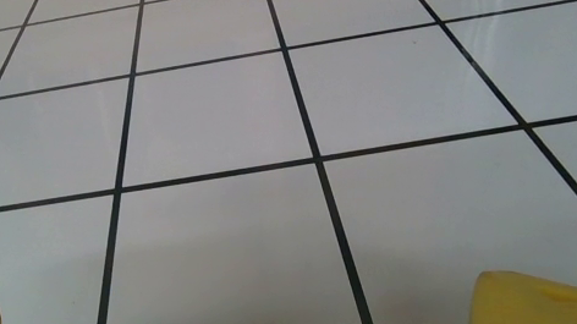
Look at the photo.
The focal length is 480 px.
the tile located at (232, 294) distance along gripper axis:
7 cm
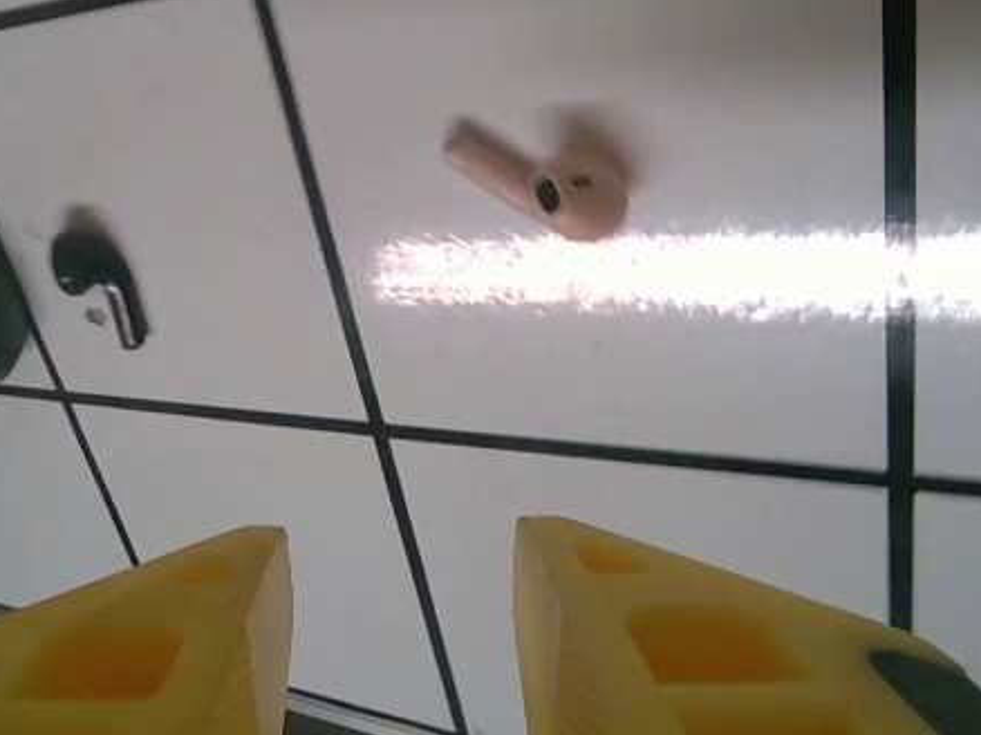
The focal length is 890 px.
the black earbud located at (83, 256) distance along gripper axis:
11 cm
